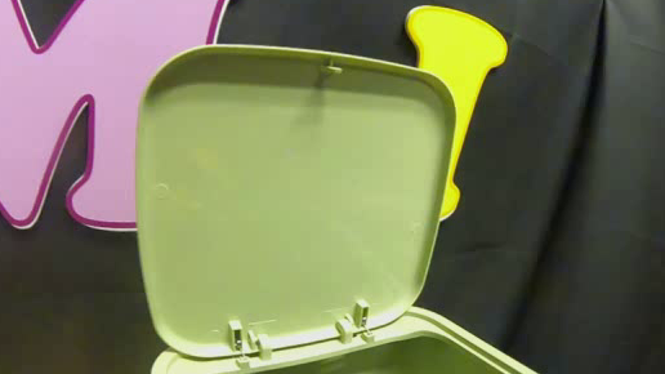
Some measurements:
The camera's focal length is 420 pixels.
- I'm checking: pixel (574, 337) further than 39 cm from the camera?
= yes
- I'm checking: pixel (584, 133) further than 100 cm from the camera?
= no
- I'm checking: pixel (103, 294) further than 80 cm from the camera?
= no
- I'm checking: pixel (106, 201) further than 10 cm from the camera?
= yes
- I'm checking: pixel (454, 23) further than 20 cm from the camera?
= yes
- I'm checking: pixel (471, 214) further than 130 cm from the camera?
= no
